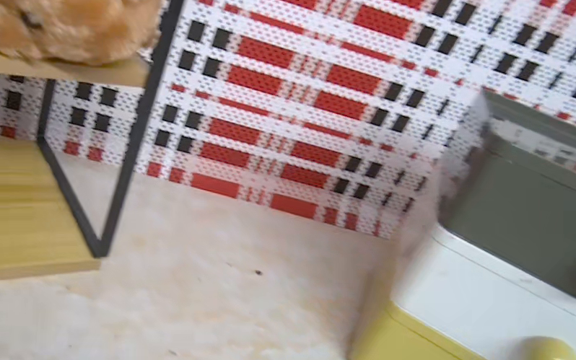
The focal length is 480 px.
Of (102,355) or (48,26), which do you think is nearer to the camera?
(48,26)

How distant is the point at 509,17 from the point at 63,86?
0.517 metres

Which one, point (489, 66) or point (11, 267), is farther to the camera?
point (489, 66)

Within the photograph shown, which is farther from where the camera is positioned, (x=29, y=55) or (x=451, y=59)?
(x=451, y=59)

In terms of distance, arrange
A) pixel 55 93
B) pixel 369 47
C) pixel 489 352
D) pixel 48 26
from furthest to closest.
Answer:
pixel 369 47 > pixel 55 93 > pixel 489 352 > pixel 48 26

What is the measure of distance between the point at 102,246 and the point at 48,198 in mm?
91

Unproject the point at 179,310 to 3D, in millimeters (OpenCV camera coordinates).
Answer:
(-95, 106, 413)

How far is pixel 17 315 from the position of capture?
0.326 meters

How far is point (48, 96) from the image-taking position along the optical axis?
0.499 meters

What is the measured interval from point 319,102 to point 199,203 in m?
0.191

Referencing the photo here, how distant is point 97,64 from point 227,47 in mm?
294

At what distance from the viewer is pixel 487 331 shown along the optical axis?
408 millimetres

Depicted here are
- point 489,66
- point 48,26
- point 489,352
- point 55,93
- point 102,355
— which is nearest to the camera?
point 48,26

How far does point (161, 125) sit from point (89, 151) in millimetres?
100

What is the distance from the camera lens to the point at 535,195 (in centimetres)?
37.4

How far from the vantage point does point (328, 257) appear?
602 millimetres

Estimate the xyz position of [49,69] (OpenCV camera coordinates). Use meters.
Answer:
(-0.152, -0.067, 0.284)

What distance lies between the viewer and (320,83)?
24.56 inches

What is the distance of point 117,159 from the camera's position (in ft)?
1.976

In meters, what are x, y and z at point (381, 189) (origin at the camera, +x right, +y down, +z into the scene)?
(0.116, 0.012, 0.728)

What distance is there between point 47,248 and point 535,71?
0.599 metres

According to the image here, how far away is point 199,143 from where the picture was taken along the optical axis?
623 millimetres

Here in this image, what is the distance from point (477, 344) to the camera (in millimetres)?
413
